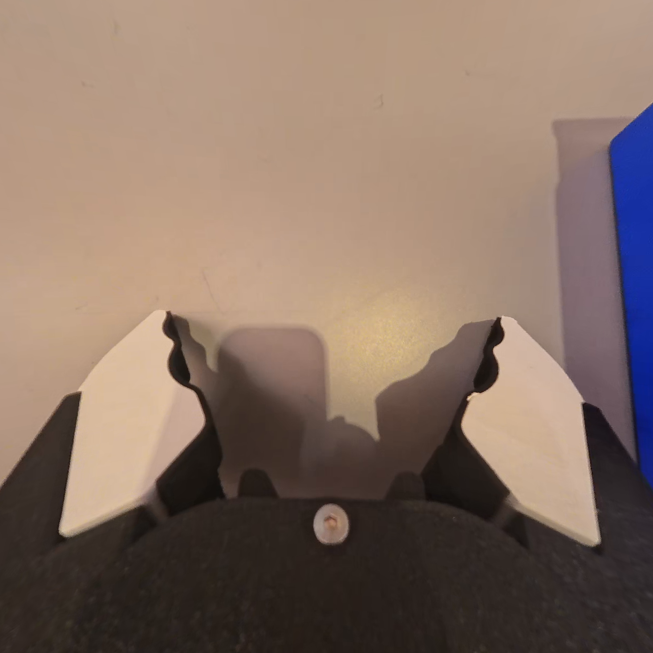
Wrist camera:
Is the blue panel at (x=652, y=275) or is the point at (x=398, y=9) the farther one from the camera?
point at (x=398, y=9)
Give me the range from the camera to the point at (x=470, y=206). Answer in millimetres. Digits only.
137
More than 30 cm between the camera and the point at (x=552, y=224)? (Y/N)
N.
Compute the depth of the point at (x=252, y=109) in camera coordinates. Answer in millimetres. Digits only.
144
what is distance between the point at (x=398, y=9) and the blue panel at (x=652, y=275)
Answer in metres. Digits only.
0.175
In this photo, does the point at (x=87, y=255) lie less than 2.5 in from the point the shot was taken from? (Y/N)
N.
